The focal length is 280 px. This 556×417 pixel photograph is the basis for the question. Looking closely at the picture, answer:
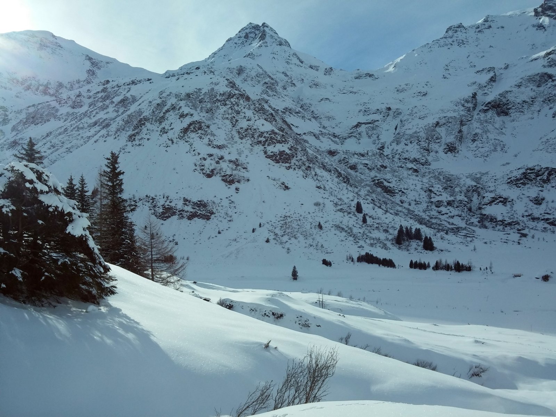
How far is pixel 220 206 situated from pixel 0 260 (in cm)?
4083

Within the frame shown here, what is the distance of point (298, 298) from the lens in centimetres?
1733

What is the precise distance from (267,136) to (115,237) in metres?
45.2

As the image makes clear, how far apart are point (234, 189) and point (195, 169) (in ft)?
26.1

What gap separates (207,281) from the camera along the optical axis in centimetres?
2542

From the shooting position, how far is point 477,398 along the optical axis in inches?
181

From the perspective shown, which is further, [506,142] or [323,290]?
[506,142]

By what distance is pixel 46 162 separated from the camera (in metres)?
53.0

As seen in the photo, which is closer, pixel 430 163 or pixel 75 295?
pixel 75 295

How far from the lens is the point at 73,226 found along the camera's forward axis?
525cm

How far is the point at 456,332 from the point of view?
574 inches

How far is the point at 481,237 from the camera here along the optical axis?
51.3 m

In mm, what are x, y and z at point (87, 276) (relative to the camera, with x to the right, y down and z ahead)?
(-3720, 1326, 5402)

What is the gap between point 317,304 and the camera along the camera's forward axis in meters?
16.6

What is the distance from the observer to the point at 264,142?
5562 centimetres

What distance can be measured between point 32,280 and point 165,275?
523 inches

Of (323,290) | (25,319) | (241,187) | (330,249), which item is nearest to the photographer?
(25,319)

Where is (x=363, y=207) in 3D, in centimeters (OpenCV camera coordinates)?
(1529, -22, 4959)

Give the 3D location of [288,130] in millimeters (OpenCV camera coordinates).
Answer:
(2559, -18917, 66812)

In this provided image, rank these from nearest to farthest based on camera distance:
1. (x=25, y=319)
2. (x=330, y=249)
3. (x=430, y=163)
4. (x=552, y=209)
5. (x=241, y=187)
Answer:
(x=25, y=319) < (x=330, y=249) < (x=241, y=187) < (x=552, y=209) < (x=430, y=163)

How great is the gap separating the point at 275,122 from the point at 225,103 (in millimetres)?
11643

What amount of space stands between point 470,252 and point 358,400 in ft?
159

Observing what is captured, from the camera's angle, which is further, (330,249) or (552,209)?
(552,209)
